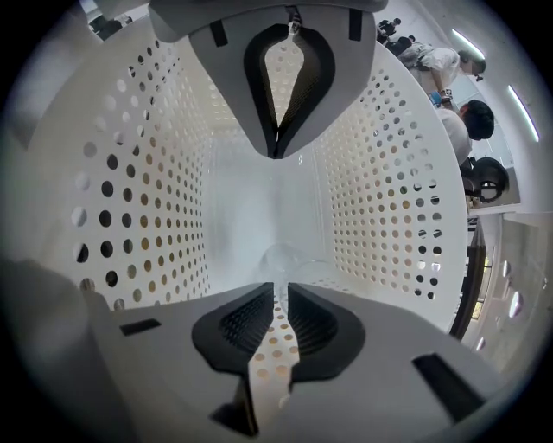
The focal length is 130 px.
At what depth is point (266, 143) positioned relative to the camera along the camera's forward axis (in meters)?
0.090

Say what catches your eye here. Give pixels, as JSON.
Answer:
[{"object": "clear cup", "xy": [284, 257]}]

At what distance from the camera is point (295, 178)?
0.237 meters

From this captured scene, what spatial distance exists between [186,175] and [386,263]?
10.67 inches

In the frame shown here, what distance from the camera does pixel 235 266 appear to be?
0.643 ft

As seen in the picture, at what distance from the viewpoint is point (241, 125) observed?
77 mm

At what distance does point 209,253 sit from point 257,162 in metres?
0.174

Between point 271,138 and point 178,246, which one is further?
point 178,246

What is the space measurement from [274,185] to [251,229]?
8.7 centimetres

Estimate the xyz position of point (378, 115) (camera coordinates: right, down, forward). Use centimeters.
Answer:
(12.6, -13.3, 11.6)

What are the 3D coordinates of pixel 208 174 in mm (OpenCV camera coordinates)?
(-121, -76, 198)

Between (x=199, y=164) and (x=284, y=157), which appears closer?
(x=284, y=157)

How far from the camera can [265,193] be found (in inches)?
8.75

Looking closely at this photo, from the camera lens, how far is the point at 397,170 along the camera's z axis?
11.3cm

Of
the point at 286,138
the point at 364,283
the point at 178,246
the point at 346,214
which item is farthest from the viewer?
the point at 346,214

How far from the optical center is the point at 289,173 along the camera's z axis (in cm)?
23.4

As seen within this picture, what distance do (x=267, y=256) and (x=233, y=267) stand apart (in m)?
0.058

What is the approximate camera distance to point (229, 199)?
206 millimetres
